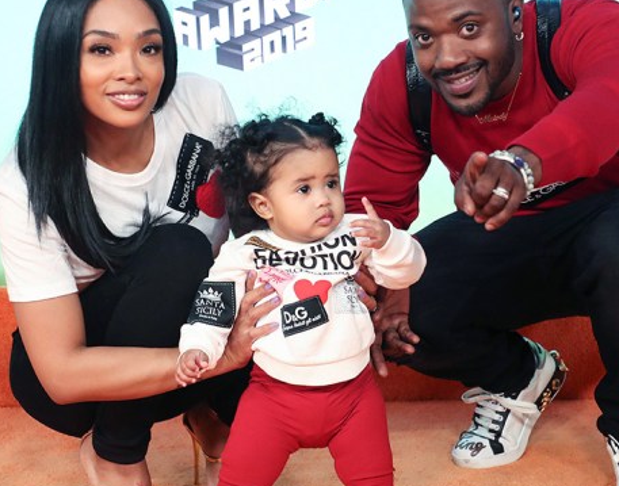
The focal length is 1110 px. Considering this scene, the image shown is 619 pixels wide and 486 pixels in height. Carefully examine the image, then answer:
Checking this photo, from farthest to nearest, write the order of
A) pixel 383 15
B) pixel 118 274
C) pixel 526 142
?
pixel 383 15, pixel 118 274, pixel 526 142

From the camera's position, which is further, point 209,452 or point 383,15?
point 383,15

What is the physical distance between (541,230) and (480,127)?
0.25 meters

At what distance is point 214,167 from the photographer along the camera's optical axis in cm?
205

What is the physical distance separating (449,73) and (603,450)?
0.90 metres

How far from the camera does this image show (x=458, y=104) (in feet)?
6.57

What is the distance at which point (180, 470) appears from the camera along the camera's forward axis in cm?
233

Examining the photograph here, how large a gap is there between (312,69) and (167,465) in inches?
43.6

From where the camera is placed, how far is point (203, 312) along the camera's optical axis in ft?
5.83

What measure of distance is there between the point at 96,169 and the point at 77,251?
0.50 ft

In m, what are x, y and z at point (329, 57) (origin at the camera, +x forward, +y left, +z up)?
(2.88, -0.05, 0.48)

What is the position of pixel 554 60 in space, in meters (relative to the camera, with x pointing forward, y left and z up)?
(2.02, -0.45, 0.33)

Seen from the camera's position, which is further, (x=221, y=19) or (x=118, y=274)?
(x=221, y=19)

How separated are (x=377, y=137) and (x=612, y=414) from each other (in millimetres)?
714

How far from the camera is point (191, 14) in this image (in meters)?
2.88

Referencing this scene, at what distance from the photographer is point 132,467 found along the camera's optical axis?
2.00 meters

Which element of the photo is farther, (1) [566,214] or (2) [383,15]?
(2) [383,15]

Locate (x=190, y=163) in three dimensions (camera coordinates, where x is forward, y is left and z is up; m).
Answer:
(2.08, 0.22, 0.15)

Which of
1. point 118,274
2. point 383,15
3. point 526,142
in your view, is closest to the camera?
point 526,142

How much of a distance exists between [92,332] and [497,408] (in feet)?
2.88

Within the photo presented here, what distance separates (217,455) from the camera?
2188 millimetres

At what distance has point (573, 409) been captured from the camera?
2.61 m

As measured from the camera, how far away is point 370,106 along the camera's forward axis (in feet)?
7.36
